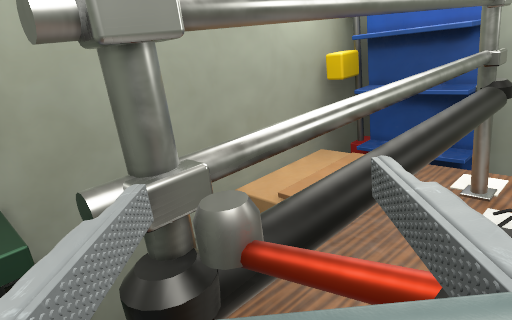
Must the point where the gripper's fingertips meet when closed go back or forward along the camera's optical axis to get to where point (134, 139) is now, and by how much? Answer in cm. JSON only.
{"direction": "forward", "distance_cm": 14.9}

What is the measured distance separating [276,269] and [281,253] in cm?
1.2

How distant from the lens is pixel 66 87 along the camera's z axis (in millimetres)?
1429

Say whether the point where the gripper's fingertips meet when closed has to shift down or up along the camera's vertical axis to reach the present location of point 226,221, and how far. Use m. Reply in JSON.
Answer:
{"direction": "down", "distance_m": 0.033}

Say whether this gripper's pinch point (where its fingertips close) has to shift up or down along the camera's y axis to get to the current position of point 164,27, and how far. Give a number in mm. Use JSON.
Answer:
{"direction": "up", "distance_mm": 140}

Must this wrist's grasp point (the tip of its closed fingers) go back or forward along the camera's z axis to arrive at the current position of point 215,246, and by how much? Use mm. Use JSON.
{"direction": "forward", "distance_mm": 87}

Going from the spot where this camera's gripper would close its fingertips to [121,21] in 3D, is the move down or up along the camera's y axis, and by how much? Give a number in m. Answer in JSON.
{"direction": "up", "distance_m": 0.135}

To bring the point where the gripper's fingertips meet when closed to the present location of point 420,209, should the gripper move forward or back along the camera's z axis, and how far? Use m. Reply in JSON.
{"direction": "back", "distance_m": 0.070}

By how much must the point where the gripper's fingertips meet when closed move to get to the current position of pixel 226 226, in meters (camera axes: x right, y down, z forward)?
(-0.026, 0.037, 0.082)

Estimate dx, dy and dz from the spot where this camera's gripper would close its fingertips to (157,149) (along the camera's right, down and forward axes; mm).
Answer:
(-102, -28, 157)

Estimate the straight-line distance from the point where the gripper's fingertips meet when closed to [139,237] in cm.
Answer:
7.0

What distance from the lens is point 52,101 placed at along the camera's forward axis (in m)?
1.401

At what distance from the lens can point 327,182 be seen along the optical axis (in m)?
0.592

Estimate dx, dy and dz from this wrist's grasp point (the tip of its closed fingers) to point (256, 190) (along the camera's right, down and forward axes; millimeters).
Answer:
(1, 154, 1799)

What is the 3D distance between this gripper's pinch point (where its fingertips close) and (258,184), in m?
1.885

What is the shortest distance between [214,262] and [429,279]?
0.171 meters

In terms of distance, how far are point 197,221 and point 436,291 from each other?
18.6cm

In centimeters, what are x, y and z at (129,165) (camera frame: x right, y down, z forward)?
(-13.1, 0.6, 37.1)

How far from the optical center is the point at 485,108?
103.4 cm

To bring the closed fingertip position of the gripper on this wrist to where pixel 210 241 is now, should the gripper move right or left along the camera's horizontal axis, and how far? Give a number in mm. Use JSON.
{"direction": "left", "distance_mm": 39}
